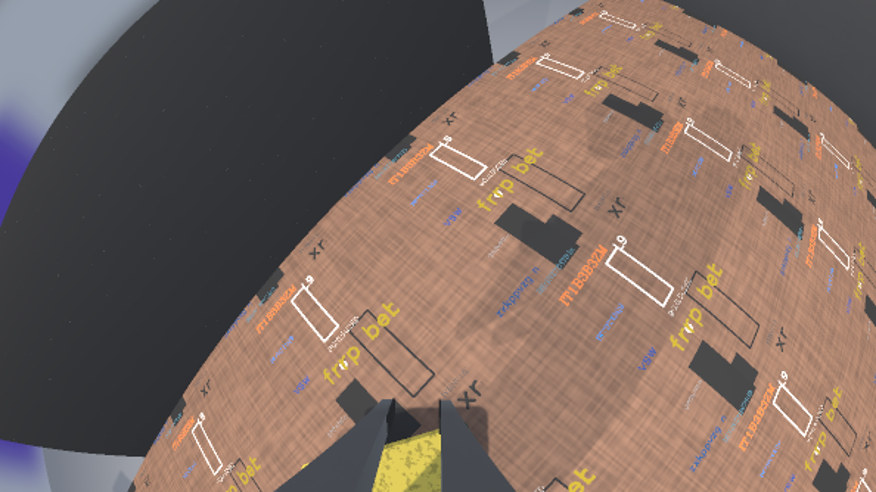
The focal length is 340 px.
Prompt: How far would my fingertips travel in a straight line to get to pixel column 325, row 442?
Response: About 99 mm

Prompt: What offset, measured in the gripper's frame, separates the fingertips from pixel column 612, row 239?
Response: 126 mm right; 83 mm up; 61 mm forward

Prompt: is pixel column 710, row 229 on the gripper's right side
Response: Yes

